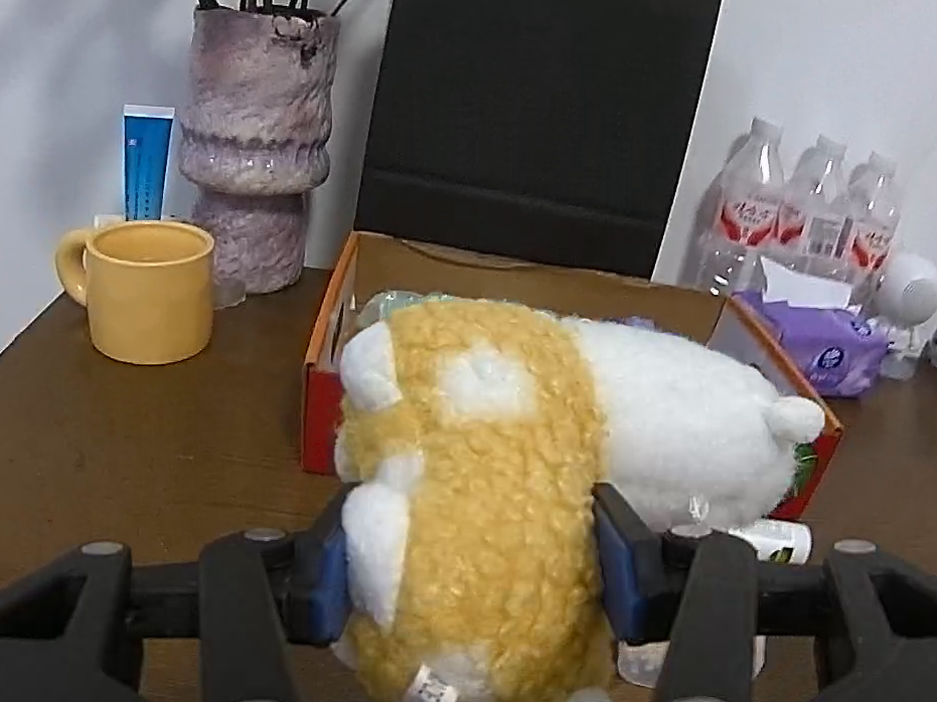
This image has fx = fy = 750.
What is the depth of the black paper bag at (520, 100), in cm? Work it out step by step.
Actual span ≈ 25.3 cm
Edge pixels: (379, 74), (689, 133)
Span in pixels = √((689 - 379)² + (133 - 74)²) = 316 px
Depth = focal length · actual span / span in pixels = 750 · 25.3 / 316 = 60.0 cm
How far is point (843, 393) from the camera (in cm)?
65.3
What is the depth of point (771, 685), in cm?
32.4
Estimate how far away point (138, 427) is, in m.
0.429
